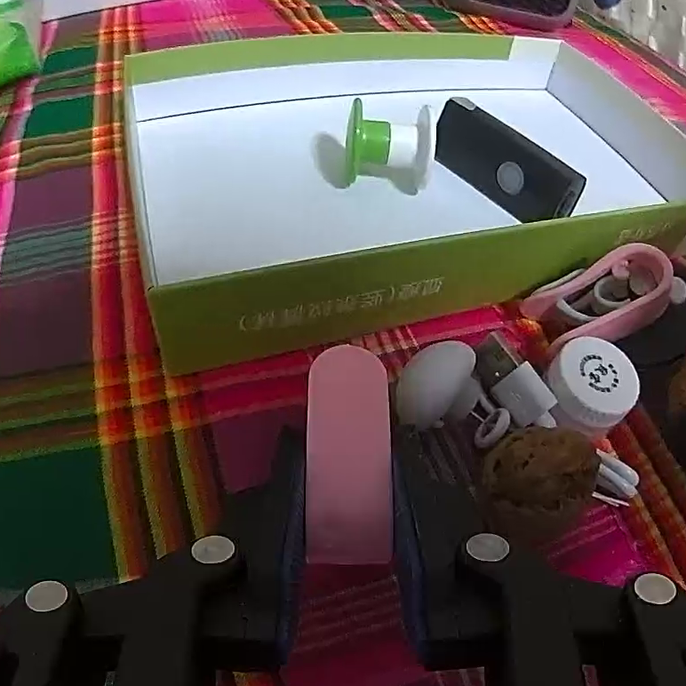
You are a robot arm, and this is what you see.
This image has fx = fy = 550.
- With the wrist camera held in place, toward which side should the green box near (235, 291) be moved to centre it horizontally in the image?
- right
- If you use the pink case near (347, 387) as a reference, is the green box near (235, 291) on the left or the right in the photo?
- left
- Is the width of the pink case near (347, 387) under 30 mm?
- yes
